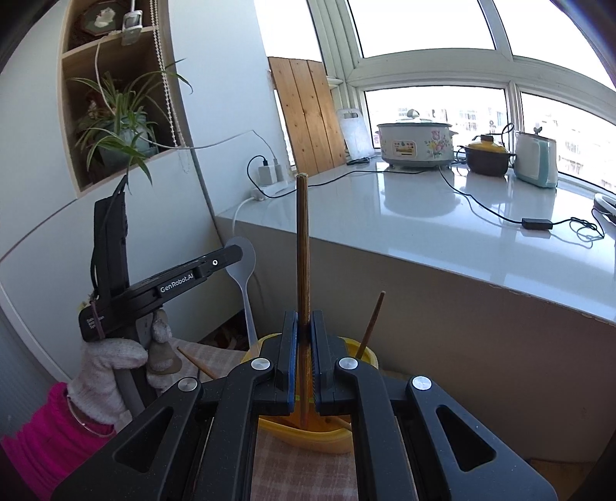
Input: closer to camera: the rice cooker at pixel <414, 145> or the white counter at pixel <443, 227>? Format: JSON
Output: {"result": "white counter"}
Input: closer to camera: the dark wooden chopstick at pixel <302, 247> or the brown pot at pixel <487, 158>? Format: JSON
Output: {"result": "dark wooden chopstick"}
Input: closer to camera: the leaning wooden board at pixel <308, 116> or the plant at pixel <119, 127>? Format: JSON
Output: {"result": "plant"}
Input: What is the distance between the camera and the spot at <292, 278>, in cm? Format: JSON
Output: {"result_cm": 45.3}
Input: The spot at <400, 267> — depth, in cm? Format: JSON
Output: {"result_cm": 27.3}
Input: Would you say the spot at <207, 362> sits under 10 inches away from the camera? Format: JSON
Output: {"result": false}
